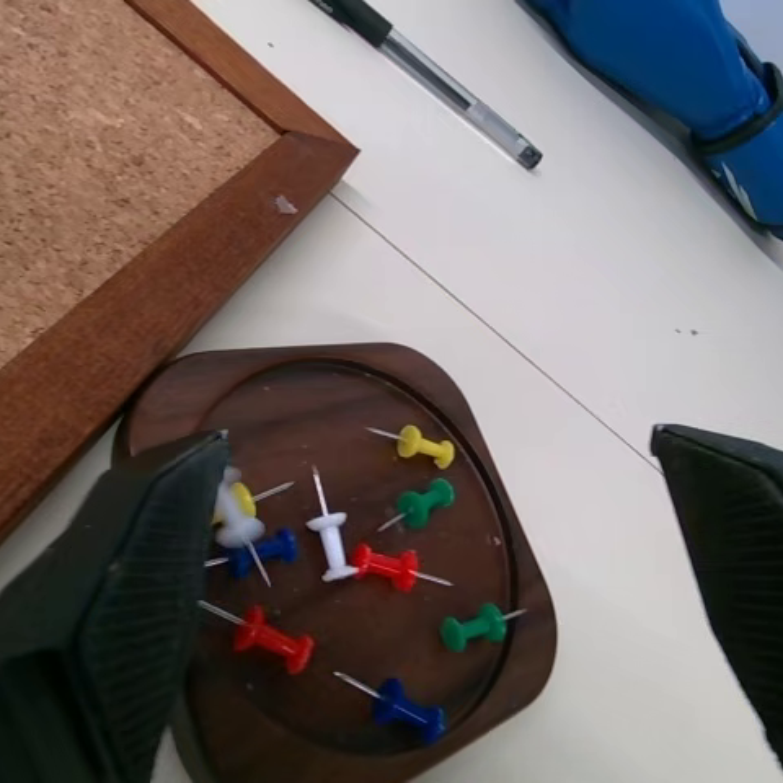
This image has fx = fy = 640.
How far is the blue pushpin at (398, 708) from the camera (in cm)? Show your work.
Real span ≈ 2.2 cm
Edge pixels: (351, 677), (440, 736)
Span in the image = √((440 - 351)² + (736 - 677)²) = 107 px
Depth = focal length · real span / span in the image = 640 · 2.2 / 107 = 13.2 cm
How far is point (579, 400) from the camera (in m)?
0.232
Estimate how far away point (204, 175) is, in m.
0.155
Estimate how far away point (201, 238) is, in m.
0.144
